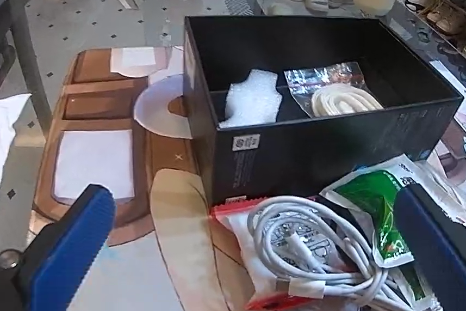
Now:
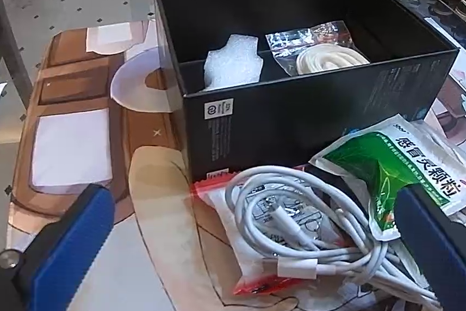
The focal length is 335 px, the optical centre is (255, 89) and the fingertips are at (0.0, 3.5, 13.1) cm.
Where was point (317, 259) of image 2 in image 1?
[325, 281]
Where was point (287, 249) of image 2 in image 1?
[299, 271]
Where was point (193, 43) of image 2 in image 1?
[217, 75]
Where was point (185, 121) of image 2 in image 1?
[213, 150]
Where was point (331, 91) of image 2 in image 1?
[345, 131]
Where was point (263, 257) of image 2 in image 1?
[277, 276]
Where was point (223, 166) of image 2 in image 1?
[242, 193]
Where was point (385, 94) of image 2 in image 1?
[394, 136]
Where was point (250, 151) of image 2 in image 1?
[267, 180]
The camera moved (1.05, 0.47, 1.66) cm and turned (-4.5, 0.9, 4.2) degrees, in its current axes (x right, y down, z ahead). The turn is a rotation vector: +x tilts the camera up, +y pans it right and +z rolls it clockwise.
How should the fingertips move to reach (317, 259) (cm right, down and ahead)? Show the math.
Same point in image 1: (325, 281)
Lens distortion: too large to triangulate
Depth ~ 12.6 cm
Right of the camera ~ 2.6 cm
Down from the camera ~ 7.1 cm
Offset = (right, down, depth) - fingertips = (2.6, 7.1, 12.6) - (0.0, 3.5, 13.1) = (2.6, 3.6, -0.5) cm
If I closed now, would that point be between the fingertips? no
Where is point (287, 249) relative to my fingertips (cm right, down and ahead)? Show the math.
Same point in image 1: (299, 271)
Lens distortion: too large to triangulate
Depth ~ 12.6 cm
Right of the camera ~ 1.3 cm
Down from the camera ~ 6.6 cm
Offset = (right, down, depth) - fingertips = (1.3, 6.6, 12.6) - (0.0, 3.5, 13.1) = (1.3, 3.1, -0.5) cm
If I closed now, would that point be between the fingertips? no
